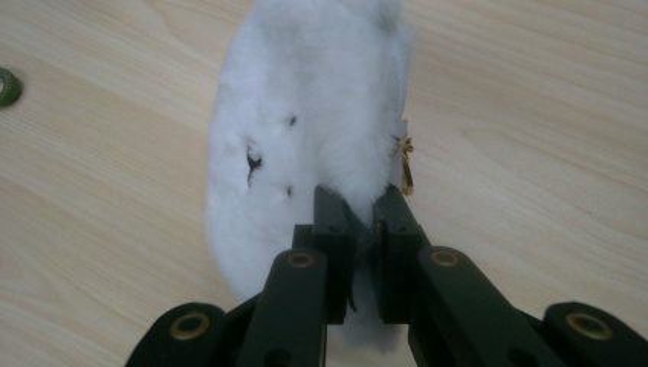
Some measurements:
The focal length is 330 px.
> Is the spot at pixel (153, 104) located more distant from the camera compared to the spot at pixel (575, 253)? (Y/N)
Y
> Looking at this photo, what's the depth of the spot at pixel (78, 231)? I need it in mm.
approx. 207 millimetres
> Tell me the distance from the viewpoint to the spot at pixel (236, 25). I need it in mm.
approx. 223 millimetres
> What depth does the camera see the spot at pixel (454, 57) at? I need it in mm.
approx. 206 millimetres
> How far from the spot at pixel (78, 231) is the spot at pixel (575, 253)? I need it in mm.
approx. 293 millimetres
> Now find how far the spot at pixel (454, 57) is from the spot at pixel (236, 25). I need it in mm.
approx. 144 millimetres
